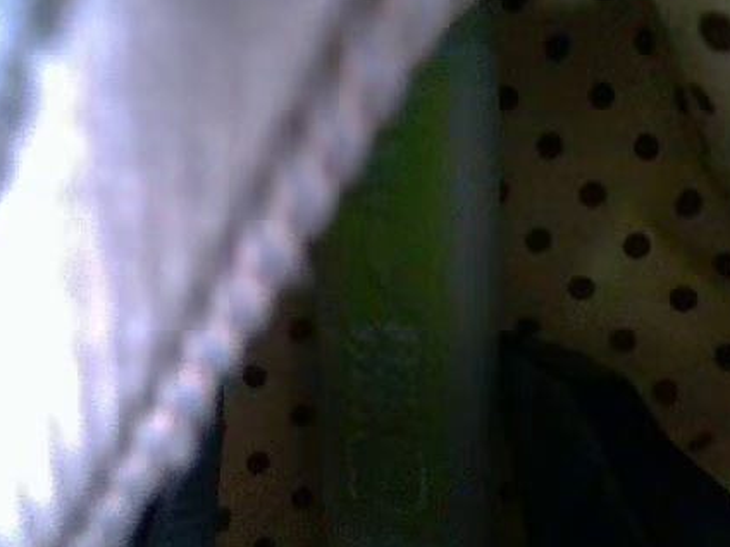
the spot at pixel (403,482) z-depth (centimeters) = 8.2
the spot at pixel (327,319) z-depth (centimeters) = 8.1
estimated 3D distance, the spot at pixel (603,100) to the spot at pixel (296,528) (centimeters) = 7.1
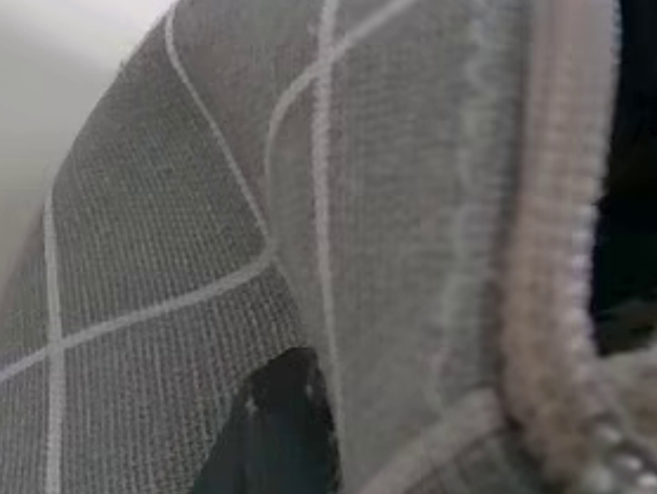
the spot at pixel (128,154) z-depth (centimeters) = 13.4
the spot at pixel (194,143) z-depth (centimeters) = 12.6
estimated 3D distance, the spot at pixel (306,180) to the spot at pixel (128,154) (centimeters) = 5.9
